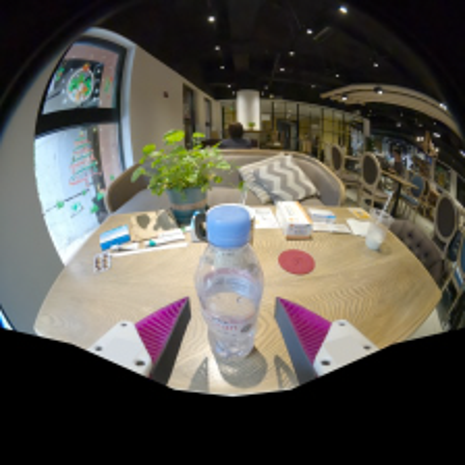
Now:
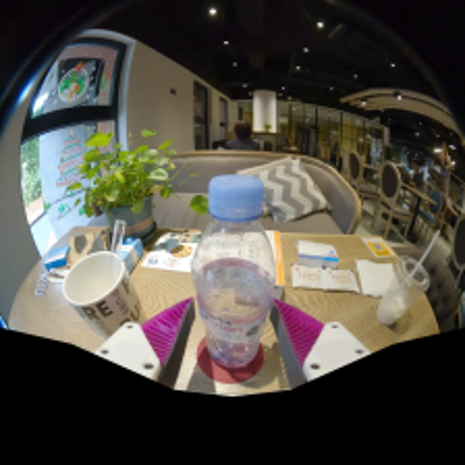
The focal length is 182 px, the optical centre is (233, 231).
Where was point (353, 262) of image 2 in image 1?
[344, 220]
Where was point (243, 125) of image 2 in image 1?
[236, 126]
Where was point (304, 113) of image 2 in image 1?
[285, 109]
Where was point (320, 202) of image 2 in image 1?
[311, 189]
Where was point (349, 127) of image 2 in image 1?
[330, 121]
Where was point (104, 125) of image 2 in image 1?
[109, 127]
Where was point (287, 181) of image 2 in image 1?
[283, 173]
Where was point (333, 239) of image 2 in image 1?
[328, 209]
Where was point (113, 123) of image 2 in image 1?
[117, 125]
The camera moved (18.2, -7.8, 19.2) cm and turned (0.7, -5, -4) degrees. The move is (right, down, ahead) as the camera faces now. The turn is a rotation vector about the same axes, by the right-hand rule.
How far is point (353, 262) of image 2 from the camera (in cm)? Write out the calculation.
Match in image 1: (344, 220)
Lens distortion: too large to triangulate
Estimated depth ≈ 36.5 cm
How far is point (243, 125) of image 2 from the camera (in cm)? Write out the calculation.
Match in image 1: (236, 126)
Lens distortion: too large to triangulate
Estimated depth ≈ 174.4 cm
